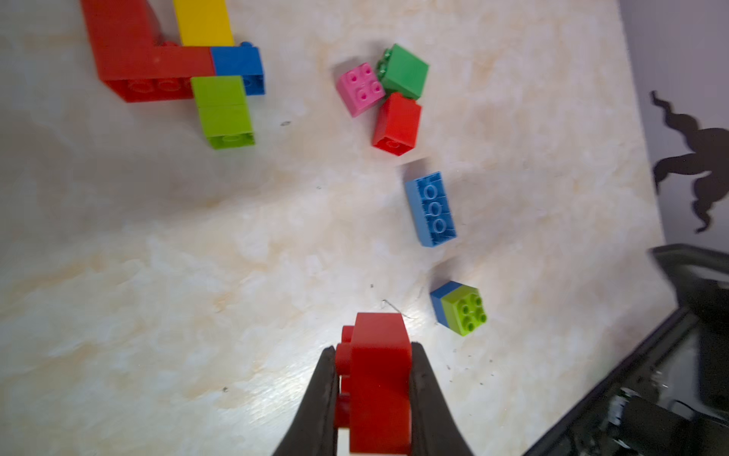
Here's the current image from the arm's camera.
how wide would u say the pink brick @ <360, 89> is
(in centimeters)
3.6
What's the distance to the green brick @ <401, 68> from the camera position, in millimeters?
230
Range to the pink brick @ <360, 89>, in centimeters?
22.3
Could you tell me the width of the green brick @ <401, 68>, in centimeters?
4.6
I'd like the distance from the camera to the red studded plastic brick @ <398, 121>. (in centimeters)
22.7
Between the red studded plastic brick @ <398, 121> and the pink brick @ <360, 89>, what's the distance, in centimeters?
4.2
